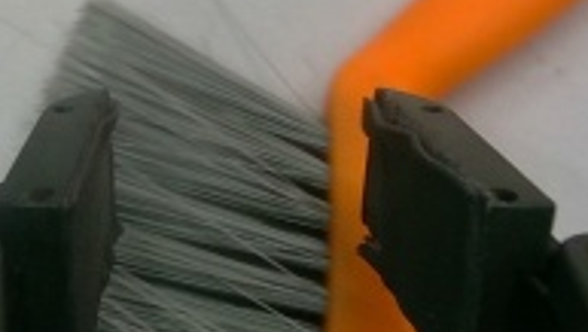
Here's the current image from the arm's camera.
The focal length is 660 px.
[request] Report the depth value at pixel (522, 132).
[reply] 157mm
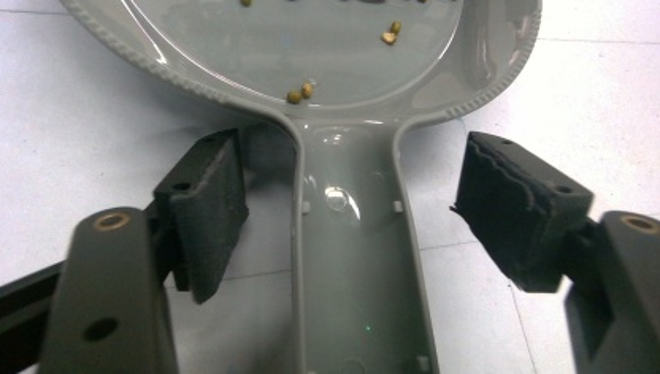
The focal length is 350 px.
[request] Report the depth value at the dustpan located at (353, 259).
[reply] 89mm
